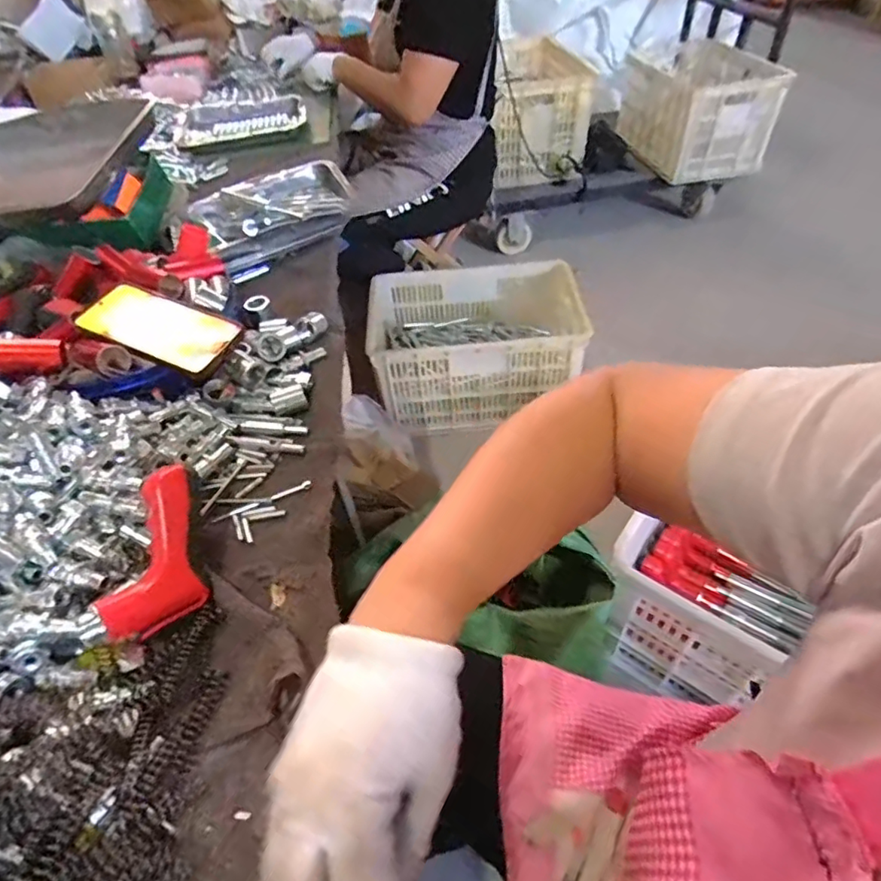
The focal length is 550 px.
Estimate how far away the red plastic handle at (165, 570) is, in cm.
41.1
